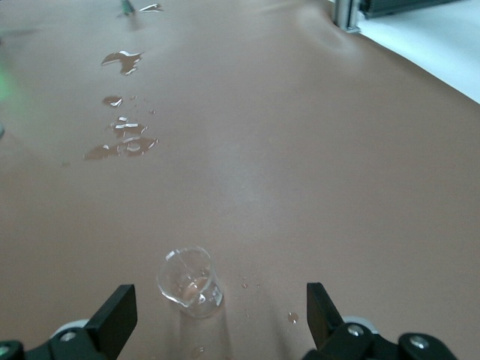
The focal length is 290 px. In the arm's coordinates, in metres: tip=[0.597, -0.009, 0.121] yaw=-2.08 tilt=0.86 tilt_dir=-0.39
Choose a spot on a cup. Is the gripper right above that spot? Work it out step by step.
Cup: at (187, 277)
Going straight down, the gripper lands at: (250, 345)
Offset right in the image ≈ -0.068 m
Offset up in the image ≈ 0.070 m
Image right, in the arm's axes = (cos(yaw), sin(yaw)) = (cos(-2.08), sin(-2.08)) = (-0.487, -0.873)
Image up, in the arm's axes = (-sin(yaw), cos(yaw)) = (0.873, -0.487)
Move = offset right · image right + offset up · image up = -0.068 · (-0.487, -0.873) + 0.070 · (0.873, -0.487) = (0.094, 0.025) m
Target = tip + move = (0.597, -0.009) + (0.094, 0.025) = (0.691, 0.016) m
Distance to move = √(0.094² + 0.025²) = 0.097 m
Lined up (within 0.02 m)? 0.097 ≥ 0.02, so no
